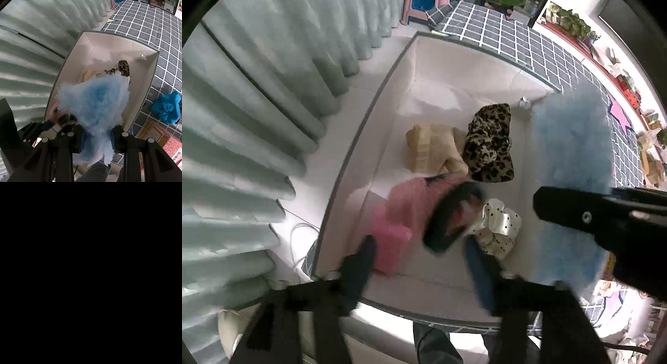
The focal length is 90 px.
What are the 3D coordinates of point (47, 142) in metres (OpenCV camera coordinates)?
(-0.043, 0.048, 0.063)

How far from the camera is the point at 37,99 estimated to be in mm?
744

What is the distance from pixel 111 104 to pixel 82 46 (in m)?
0.21

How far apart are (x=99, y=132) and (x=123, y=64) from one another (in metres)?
0.17

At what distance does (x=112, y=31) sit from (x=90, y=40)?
4.14 inches

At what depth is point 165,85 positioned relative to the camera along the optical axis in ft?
0.60

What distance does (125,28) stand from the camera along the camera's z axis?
0.796 feet

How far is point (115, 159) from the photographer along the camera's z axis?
207mm

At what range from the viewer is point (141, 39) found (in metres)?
0.22

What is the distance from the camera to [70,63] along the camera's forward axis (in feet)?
0.73

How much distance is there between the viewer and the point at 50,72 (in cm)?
75.1

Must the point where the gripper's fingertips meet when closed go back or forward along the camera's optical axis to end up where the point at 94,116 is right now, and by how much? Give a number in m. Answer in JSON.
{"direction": "back", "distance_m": 0.038}

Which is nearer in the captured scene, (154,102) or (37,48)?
(154,102)

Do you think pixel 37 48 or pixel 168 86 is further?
pixel 37 48

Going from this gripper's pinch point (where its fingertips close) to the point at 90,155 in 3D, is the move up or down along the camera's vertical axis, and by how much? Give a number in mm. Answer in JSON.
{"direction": "down", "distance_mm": 41}

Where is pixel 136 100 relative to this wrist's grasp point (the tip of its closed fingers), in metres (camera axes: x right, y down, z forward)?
(0.107, -0.019, 0.075)

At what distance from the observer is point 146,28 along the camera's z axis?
21.2 cm

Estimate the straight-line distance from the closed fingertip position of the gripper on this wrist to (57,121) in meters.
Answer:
0.08

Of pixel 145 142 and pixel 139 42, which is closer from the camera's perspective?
pixel 145 142

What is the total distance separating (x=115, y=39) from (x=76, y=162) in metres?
0.26

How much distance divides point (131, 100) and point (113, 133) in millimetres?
165

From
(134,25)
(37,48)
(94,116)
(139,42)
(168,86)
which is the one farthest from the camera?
(37,48)

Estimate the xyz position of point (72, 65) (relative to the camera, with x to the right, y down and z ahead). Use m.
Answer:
(-0.052, -0.073, 0.235)

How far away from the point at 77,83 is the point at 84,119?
208 mm

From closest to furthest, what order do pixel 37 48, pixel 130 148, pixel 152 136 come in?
pixel 130 148 → pixel 152 136 → pixel 37 48

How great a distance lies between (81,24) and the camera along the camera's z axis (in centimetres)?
71.0

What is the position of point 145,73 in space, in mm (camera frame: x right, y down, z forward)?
(156, -53, 210)
